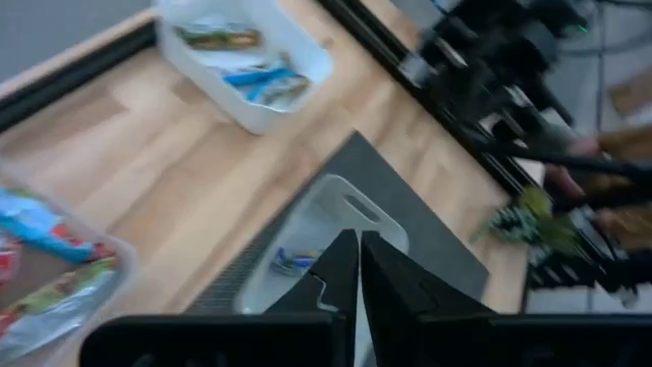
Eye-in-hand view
### Can you tell how far the surface at (470, 204) is from the camera, in cm? Leave out the unit.
62.5

### Can you tell how far the surface at (351, 149) is from the camera, in cm? Leave out the unit.
52.8

### Can you tell how far the surface at (50, 18) is from the camera, in cm? Leave out the unit.
36.8

